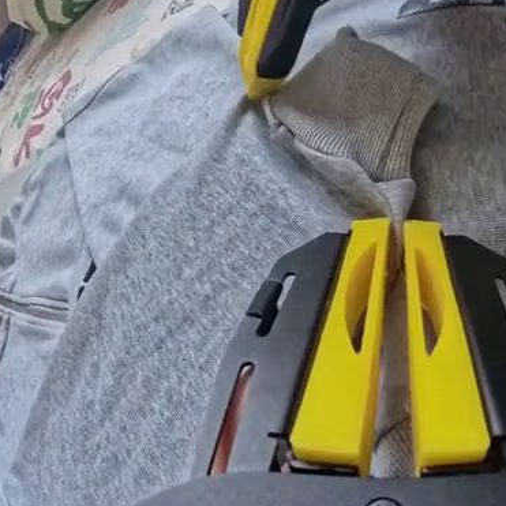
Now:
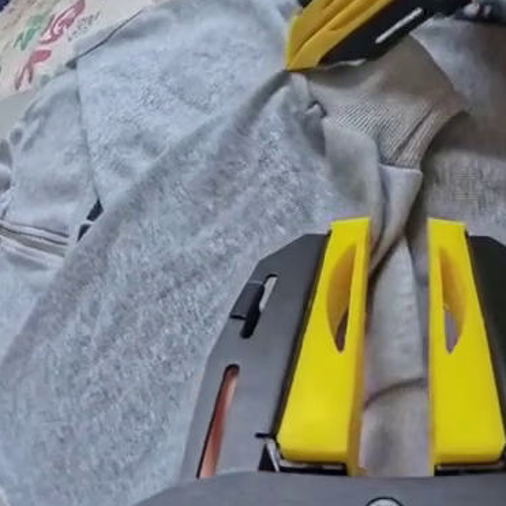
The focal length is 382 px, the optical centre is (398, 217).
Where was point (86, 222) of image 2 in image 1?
[83, 284]
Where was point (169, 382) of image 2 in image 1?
[174, 440]
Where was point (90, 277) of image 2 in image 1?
[87, 338]
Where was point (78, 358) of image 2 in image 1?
[86, 422]
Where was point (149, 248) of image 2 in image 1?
[138, 300]
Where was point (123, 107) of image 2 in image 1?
[108, 164]
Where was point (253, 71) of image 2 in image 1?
[225, 105]
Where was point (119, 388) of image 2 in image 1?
[127, 450]
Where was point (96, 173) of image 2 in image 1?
[88, 234]
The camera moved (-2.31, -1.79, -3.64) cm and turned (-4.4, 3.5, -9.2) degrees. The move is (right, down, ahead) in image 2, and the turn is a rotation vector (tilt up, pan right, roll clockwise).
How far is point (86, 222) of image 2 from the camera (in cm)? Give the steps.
In image 1: (83, 284)
Lens distortion: too large to triangulate
Depth by eye ≈ 38.0 cm
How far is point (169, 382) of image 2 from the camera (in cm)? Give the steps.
In image 1: (174, 440)
Lens distortion: too large to triangulate
Depth by eye ≈ 30.0 cm
